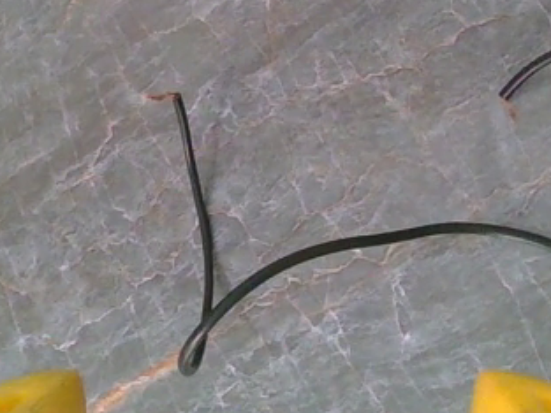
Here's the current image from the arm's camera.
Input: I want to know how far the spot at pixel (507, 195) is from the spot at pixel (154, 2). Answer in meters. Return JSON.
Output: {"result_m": 0.159}
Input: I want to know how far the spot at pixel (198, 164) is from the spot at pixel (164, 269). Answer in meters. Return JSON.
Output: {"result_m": 0.042}
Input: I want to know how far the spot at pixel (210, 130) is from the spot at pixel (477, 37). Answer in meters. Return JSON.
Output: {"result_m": 0.102}
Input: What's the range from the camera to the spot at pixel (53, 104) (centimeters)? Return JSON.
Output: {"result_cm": 29.8}
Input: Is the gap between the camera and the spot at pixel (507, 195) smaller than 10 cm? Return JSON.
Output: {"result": false}
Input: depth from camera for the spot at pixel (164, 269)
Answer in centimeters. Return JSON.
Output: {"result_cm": 26.1}
